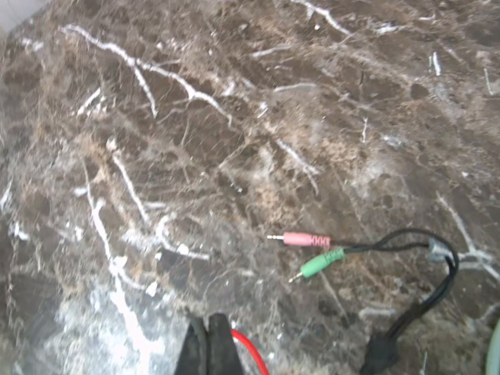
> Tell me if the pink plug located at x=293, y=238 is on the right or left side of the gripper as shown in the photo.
right
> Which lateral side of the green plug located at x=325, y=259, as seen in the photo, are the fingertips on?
left
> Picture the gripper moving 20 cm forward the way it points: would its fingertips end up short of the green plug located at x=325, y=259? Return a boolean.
False
